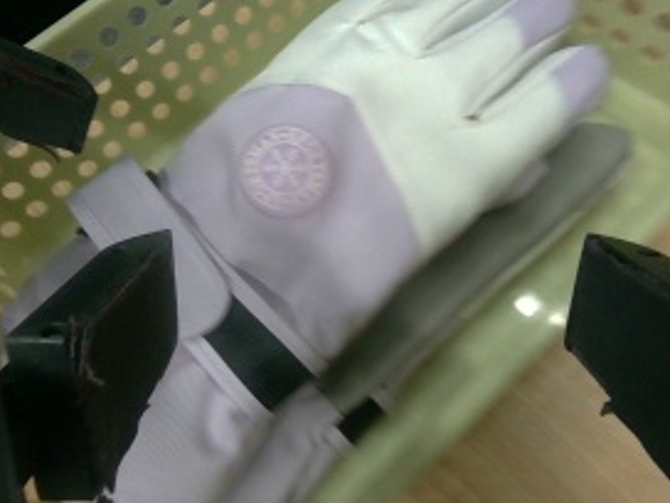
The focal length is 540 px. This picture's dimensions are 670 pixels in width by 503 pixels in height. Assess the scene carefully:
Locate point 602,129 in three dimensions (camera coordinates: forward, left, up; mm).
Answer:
(207, -103, 47)

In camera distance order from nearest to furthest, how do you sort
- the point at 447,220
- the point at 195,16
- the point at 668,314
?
the point at 668,314, the point at 447,220, the point at 195,16

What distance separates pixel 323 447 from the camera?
16.8 centimetres

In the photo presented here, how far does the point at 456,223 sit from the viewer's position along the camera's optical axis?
0.166 metres

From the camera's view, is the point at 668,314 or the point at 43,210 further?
the point at 43,210

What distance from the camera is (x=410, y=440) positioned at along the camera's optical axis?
121mm

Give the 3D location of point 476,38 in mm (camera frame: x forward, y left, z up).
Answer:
(189, -50, 75)

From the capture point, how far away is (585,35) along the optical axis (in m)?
0.241

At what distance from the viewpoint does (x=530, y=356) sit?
0.124 meters

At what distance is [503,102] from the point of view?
0.177 meters

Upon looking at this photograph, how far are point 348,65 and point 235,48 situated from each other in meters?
0.104

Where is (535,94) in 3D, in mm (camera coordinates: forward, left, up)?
(179, -67, 52)

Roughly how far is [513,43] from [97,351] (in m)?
0.180

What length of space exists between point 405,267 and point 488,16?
0.346 ft

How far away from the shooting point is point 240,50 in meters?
0.266

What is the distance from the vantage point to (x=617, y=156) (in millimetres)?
202

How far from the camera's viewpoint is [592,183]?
19.8 cm

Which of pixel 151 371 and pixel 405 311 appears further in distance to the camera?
pixel 405 311

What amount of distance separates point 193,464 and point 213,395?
0.061 ft

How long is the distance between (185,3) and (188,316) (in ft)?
0.499

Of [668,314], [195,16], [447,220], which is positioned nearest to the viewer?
[668,314]

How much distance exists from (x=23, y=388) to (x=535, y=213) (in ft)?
0.580
